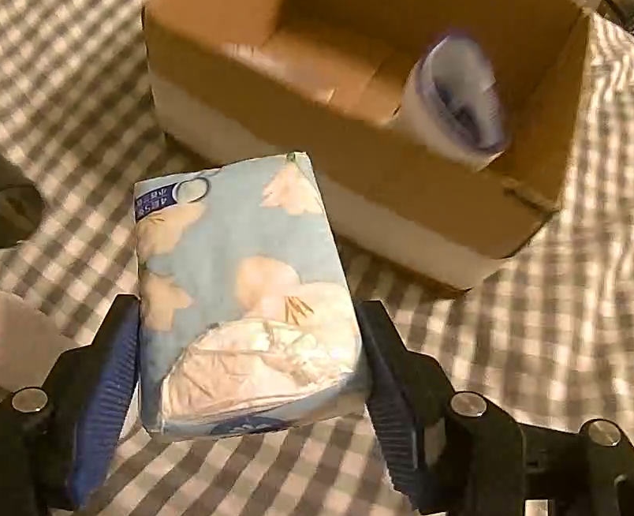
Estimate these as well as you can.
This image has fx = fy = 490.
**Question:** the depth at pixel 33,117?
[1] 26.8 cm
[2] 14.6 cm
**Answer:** 1

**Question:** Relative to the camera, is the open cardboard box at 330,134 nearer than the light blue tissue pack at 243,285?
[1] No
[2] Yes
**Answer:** 1

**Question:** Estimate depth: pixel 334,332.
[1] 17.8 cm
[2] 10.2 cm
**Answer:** 2

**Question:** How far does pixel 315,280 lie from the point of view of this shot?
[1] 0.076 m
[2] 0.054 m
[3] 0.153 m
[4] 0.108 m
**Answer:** 4

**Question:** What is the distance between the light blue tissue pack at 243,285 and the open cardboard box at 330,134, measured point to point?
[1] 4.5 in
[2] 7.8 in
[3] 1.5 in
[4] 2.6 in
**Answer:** 1

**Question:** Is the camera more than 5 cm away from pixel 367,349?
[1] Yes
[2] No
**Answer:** 1

